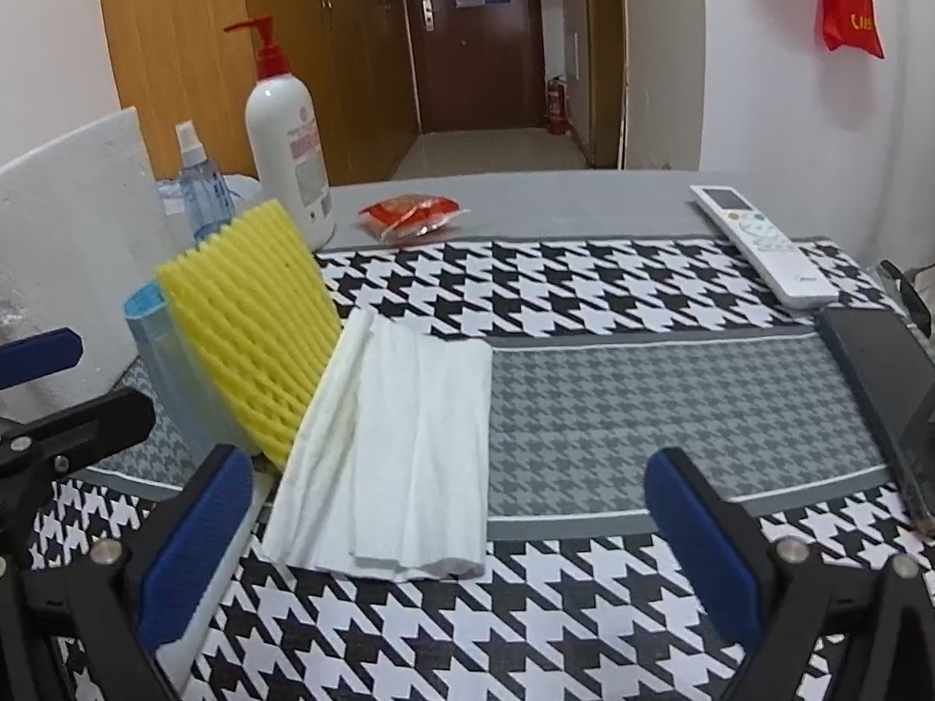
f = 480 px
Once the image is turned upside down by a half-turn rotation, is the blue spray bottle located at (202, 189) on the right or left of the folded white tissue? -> right
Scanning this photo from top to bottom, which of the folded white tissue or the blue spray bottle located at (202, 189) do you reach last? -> the folded white tissue
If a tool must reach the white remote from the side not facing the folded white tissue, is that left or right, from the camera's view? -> right
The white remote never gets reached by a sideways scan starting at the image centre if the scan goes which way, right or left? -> left
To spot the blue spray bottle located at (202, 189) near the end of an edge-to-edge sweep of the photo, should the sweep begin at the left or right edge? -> right
